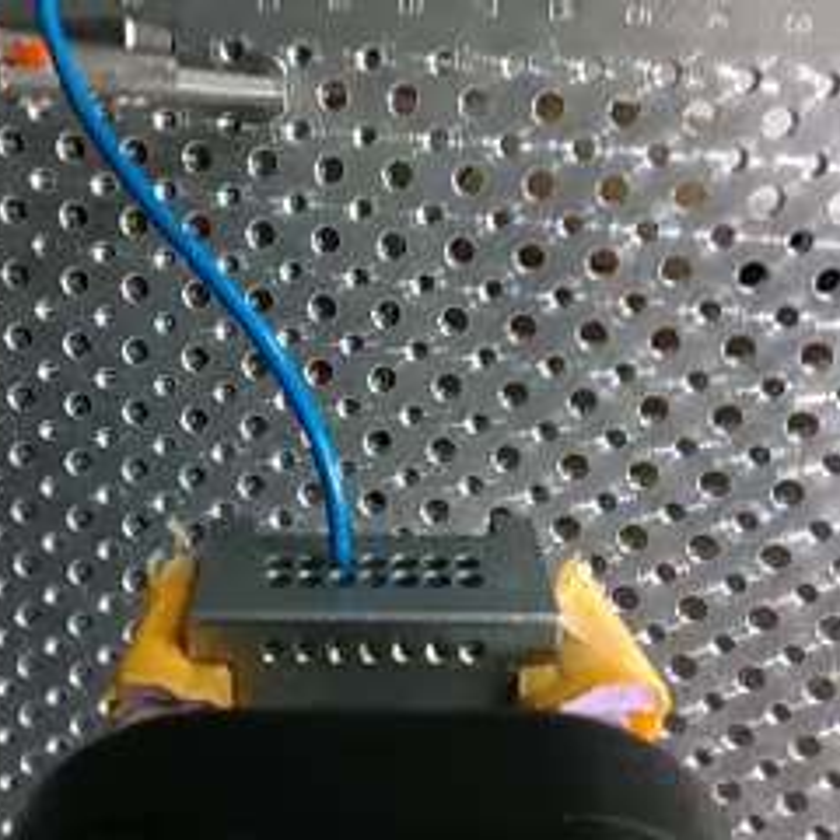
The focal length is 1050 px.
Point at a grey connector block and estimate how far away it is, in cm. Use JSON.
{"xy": [407, 631], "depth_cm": 12.5}
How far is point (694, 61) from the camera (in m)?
0.276
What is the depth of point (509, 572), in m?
0.131
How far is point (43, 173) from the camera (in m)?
0.326
